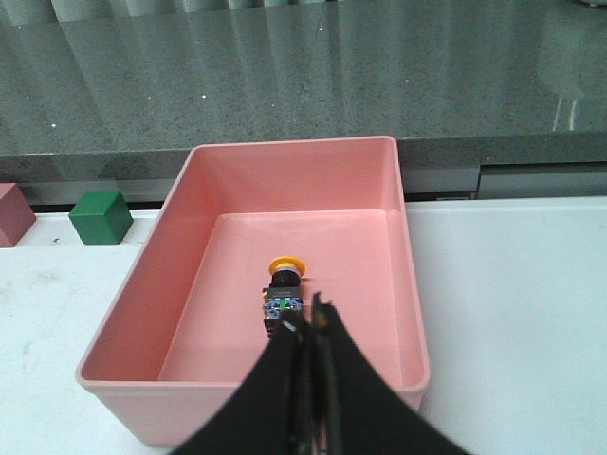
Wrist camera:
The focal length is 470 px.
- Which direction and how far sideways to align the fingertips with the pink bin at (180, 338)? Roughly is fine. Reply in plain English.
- Best guess: 5 inches left.
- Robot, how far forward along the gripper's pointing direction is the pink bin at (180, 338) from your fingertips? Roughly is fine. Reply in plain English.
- 11 inches in the pointing direction.
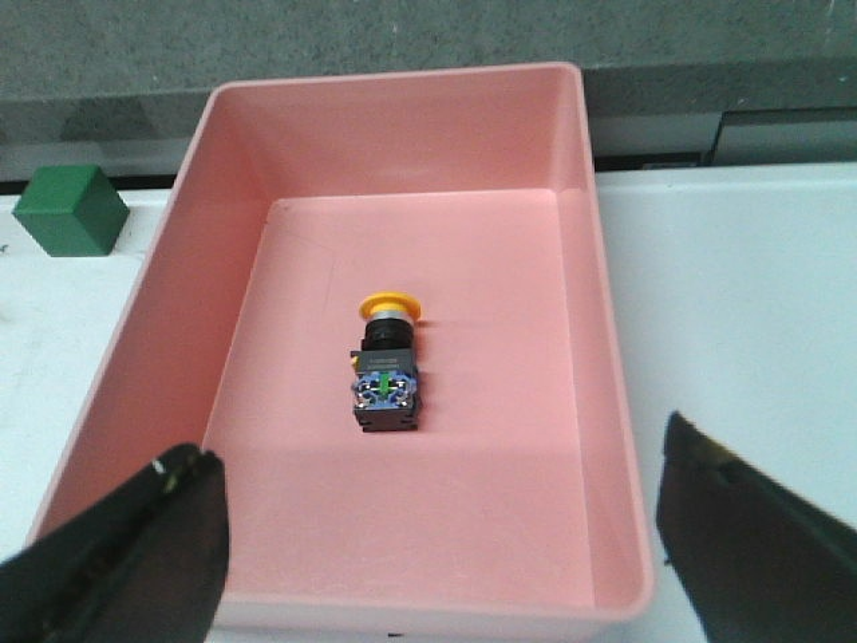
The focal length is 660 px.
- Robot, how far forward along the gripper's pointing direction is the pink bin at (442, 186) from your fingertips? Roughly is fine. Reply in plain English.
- 15 inches in the pointing direction.
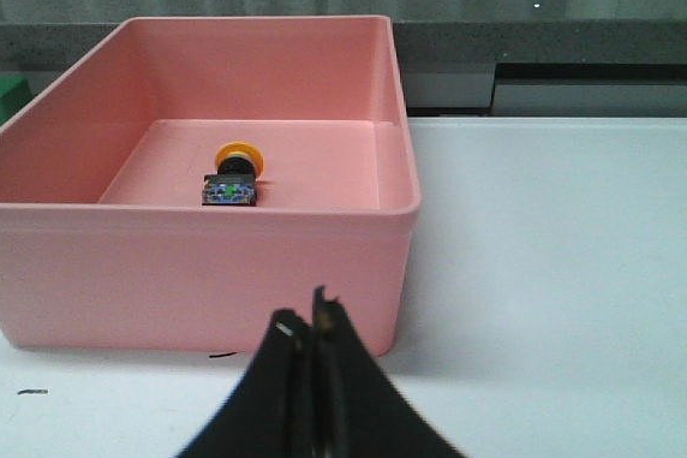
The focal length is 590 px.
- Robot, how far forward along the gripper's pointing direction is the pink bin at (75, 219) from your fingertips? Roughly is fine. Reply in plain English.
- 6 inches in the pointing direction.
